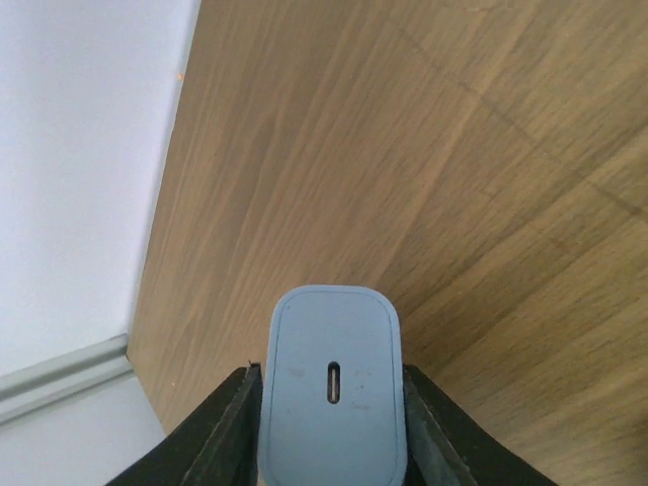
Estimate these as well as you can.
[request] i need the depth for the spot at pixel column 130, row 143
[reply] It's about 194mm away.
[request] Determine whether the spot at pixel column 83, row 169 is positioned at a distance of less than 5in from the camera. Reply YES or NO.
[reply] NO.
